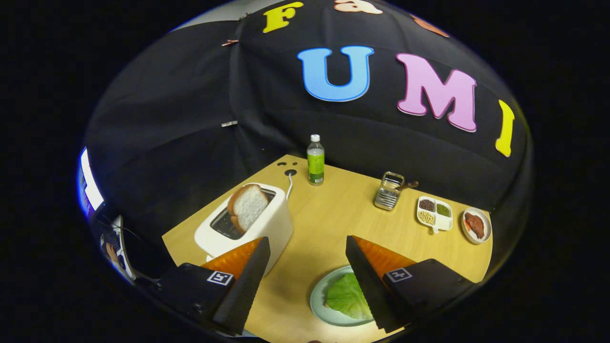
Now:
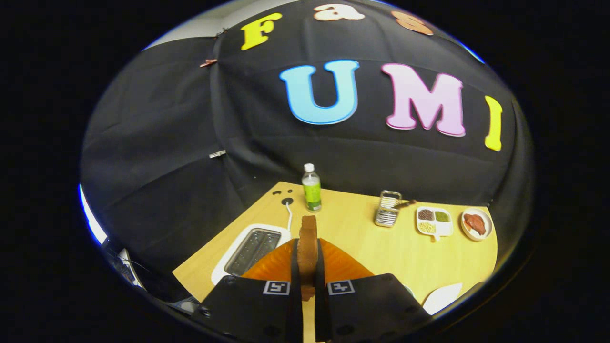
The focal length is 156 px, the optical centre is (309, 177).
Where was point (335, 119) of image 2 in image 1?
[346, 98]
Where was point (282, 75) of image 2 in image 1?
[299, 55]
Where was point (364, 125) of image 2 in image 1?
[375, 106]
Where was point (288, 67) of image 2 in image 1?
[306, 49]
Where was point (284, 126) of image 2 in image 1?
[296, 101]
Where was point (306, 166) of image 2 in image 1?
[312, 136]
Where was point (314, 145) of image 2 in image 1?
[323, 120]
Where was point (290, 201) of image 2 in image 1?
[294, 172]
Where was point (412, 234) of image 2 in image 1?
[410, 221]
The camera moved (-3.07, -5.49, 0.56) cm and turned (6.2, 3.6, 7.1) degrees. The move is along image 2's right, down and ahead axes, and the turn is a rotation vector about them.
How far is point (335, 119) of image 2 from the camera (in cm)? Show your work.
Match in image 1: (346, 98)
Lens distortion: too large to triangulate
Estimated depth ≈ 58.4 cm
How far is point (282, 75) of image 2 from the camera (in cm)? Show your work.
Match in image 1: (299, 55)
Lens distortion: too large to triangulate
Estimated depth ≈ 54.4 cm
